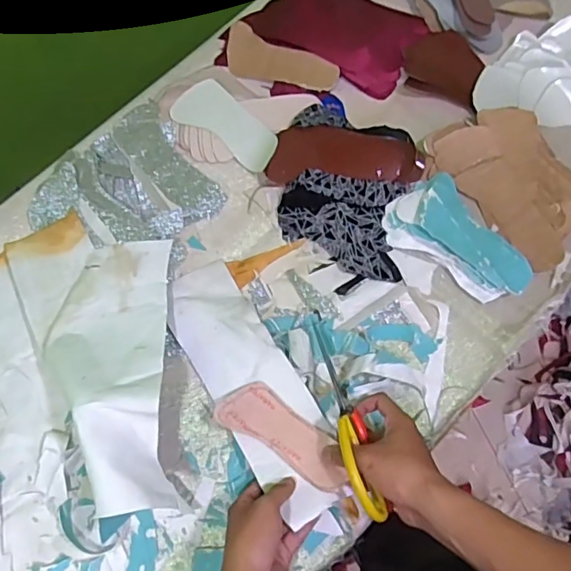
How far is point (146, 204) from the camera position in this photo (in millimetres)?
701

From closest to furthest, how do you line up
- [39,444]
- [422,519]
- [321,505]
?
[422,519] → [321,505] → [39,444]

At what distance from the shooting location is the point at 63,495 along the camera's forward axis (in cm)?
60.1

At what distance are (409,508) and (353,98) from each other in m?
0.544

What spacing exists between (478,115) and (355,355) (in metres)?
0.358

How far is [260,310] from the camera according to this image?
67.2cm

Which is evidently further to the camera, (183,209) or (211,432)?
(183,209)

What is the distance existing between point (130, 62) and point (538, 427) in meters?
1.288

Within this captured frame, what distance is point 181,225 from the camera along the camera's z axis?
0.702m

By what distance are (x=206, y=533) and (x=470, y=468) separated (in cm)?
95.4

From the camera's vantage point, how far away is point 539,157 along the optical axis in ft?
2.293

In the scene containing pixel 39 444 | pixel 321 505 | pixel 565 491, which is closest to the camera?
pixel 321 505

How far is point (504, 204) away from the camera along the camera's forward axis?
709 millimetres

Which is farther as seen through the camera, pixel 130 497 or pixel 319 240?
pixel 319 240

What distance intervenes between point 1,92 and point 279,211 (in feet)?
2.394

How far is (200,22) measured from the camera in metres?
1.062

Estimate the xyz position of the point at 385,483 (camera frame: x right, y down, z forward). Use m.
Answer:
(0.094, 0.186, 0.508)

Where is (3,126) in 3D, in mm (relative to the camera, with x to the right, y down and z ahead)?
(-601, -338, 1150)

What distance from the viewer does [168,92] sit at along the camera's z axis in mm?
754

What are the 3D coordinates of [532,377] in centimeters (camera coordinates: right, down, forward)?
(64.8, 24.1, 141.7)

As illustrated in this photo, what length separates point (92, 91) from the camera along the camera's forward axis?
3.634 ft

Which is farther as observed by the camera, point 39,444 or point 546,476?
point 546,476

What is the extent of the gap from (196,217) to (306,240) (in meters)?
0.147
